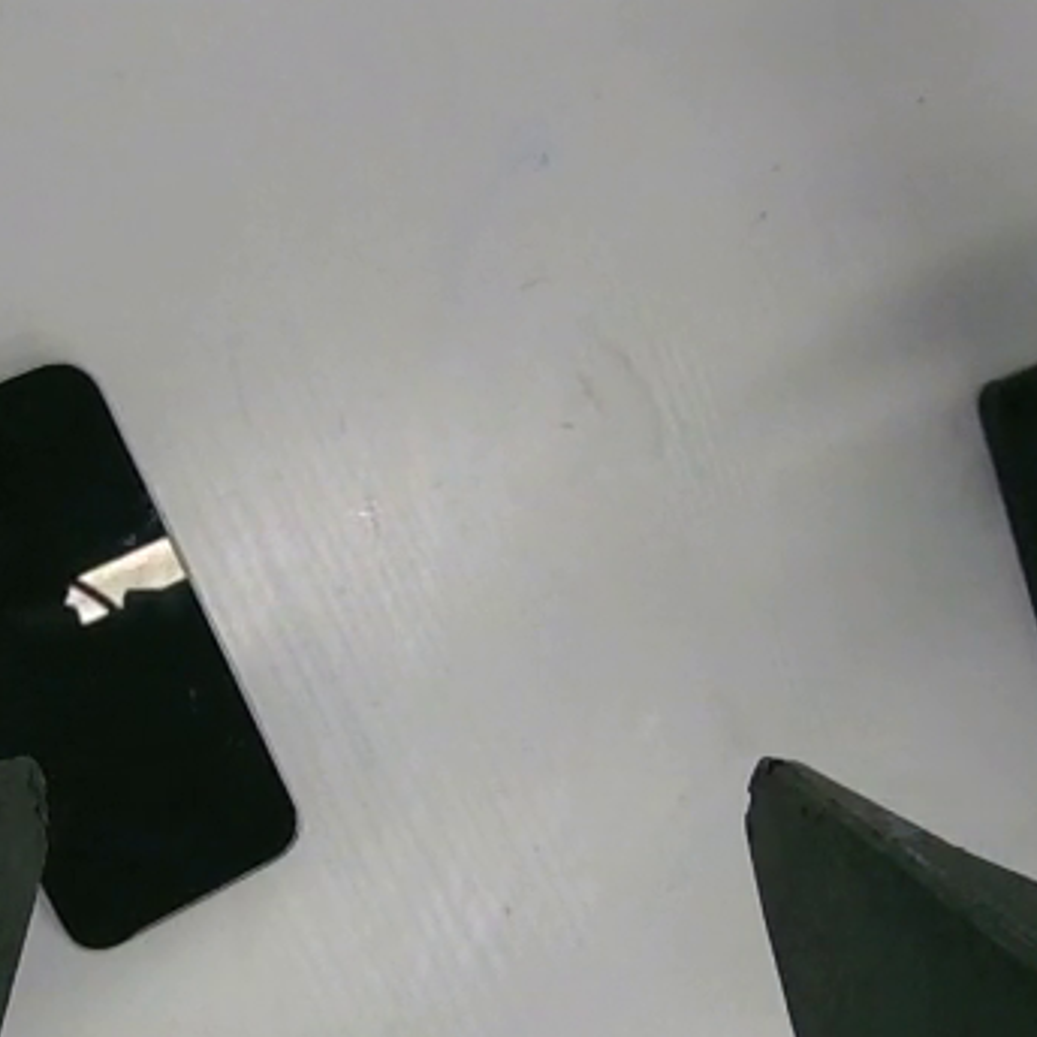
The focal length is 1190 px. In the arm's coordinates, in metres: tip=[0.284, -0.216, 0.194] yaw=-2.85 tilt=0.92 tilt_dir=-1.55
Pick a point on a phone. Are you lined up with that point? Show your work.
Phone: at (28, 562)
Spot straight below the gripper: (180, 706)
Error right in the image ~ -0.039 m
Error up in the image ~ 0.038 m
Image right, in the arm's axes = (cos(yaw), sin(yaw)) = (cos(-2.85), sin(-2.85)) = (-0.958, -0.287)
Image up, in the arm's axes = (-sin(yaw), cos(yaw)) = (0.287, -0.958)
Move = error right * image right + error up * image up = -0.039 * (-0.958, -0.287) + 0.038 * (0.287, -0.958) = (0.048, -0.025) m
Goal = tip + move = (0.284, -0.216) + (0.048, -0.025) = (0.332, -0.241) m
Length of the move = sqrt(0.048**2 + (-0.025)**2) = 0.054 m
Lined up (within 0.02 m)? 0.054 >= 0.02, so no
